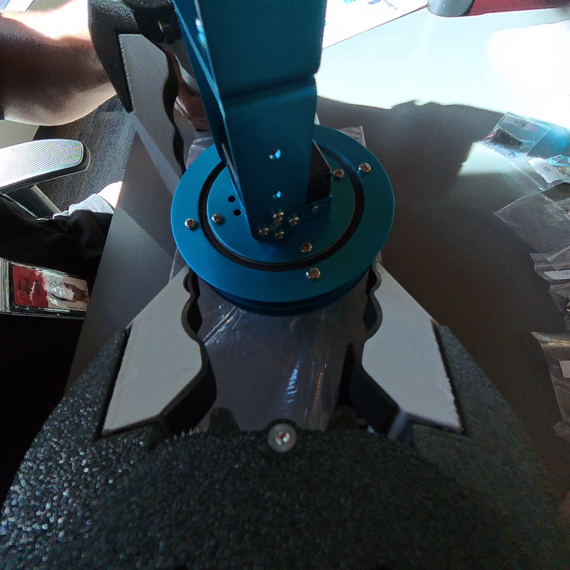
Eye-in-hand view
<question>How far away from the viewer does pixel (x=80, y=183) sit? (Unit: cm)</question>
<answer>about 130.6cm</answer>
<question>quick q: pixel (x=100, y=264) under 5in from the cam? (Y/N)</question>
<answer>N</answer>
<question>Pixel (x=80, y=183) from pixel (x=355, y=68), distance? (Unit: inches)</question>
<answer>about 63.2in</answer>
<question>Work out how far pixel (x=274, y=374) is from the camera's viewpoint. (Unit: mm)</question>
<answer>about 168mm</answer>
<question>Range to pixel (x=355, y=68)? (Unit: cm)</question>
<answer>about 28.5cm</answer>
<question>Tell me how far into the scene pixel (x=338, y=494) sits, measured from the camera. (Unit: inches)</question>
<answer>about 1.7in</answer>
